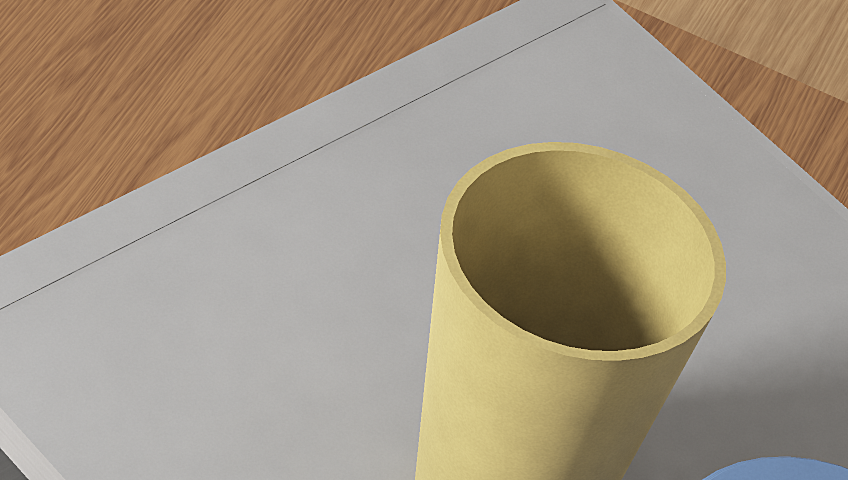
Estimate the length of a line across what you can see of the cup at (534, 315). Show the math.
Physical size ≈ 6.8 cm
Opposite edges: (433, 305), (703, 332)
Size in pixels = √((703 − 433)² + (332 − 305)²) = 271 px
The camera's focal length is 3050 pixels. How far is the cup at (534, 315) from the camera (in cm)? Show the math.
Depth = focal length × physical size ÷ size in pixels = 3050 × 6.8 ÷ 271 = 76.5 cm
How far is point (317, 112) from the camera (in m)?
0.92
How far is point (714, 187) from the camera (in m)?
0.93
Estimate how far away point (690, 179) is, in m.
0.93
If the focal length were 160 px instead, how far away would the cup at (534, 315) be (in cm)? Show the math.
Depth = focal length × physical size ÷ size in pixels = 160 × 6.8 ÷ 271 = 4.0 cm
